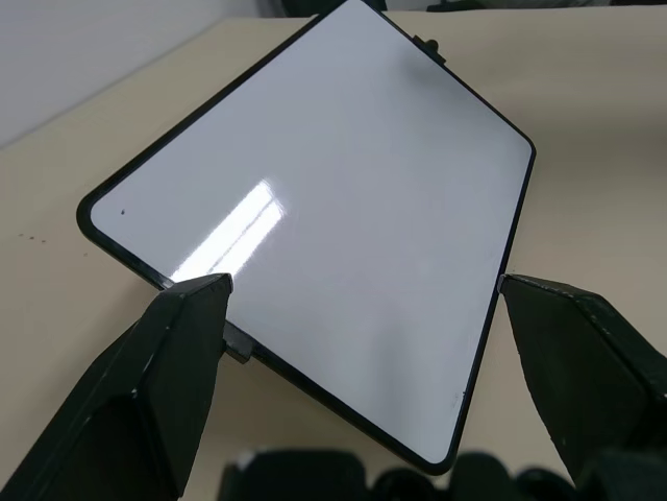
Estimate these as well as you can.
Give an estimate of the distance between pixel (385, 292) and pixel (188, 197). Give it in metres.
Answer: 0.10 m
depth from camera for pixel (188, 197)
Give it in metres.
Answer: 0.16 m
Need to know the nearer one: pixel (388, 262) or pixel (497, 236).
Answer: pixel (388, 262)
